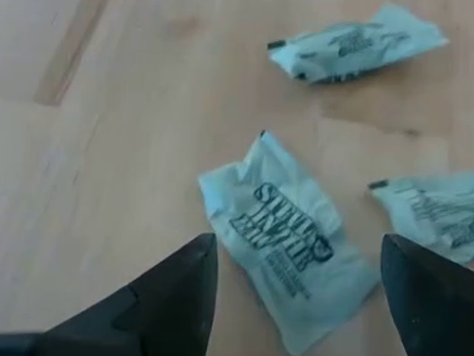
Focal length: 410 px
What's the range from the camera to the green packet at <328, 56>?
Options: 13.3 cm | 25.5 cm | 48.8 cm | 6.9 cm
13.3 cm
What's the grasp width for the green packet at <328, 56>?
1.7 cm.
